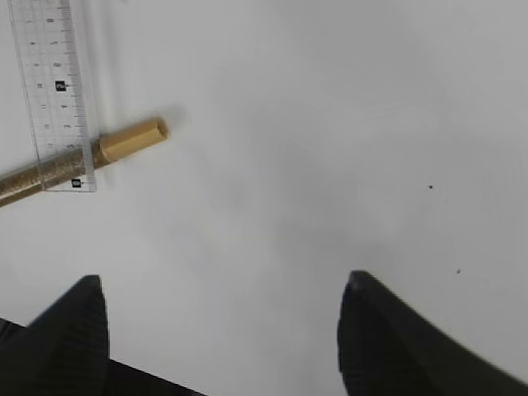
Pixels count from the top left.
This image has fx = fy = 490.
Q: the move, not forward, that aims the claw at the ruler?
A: 7.7 cm to the left; 4.8 cm up
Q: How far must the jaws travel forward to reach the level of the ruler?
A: 14.4 cm
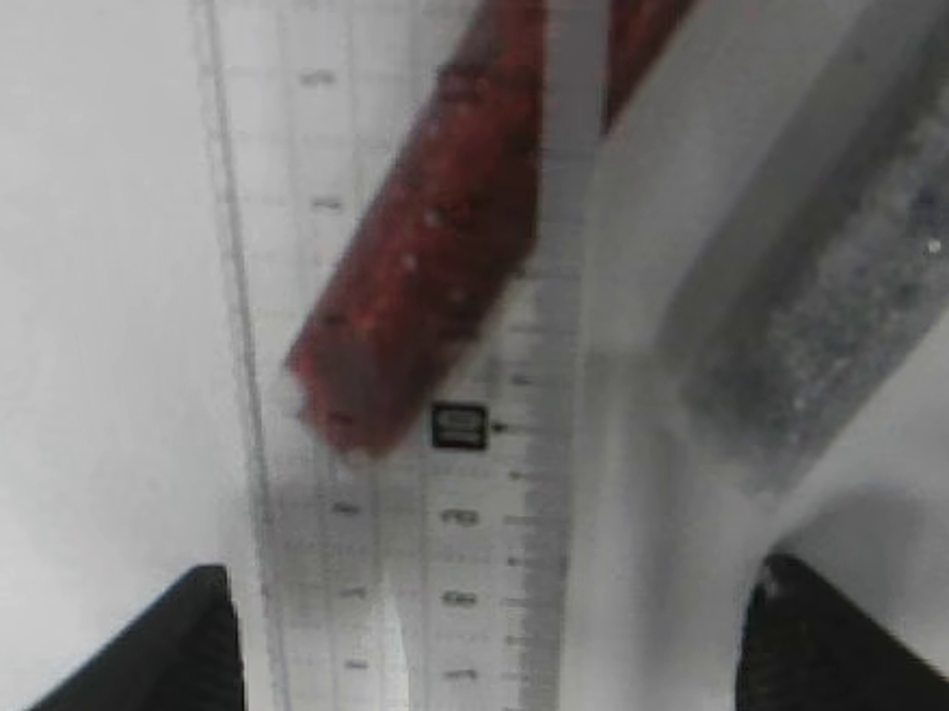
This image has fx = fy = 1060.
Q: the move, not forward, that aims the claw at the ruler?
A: 0.7 cm to the left; 1.4 cm up
